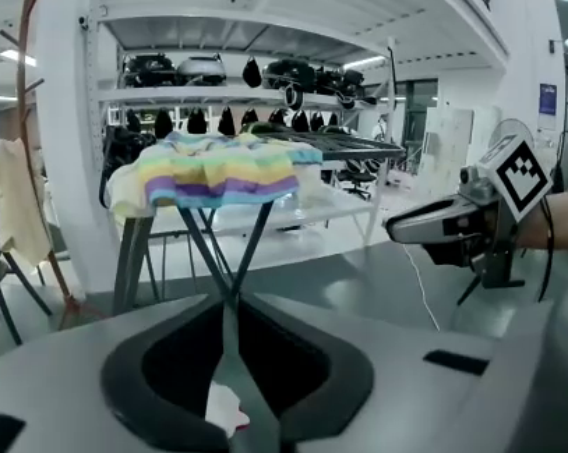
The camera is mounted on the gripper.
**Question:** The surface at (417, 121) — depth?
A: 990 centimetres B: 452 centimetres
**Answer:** B

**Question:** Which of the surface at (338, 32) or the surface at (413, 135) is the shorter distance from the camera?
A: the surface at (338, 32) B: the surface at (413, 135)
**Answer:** A

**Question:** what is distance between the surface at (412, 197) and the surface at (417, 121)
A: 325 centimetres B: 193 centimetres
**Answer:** B

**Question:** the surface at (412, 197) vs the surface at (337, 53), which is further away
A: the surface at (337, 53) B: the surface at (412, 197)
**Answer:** B

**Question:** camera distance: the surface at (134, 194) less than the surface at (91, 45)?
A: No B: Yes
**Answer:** B

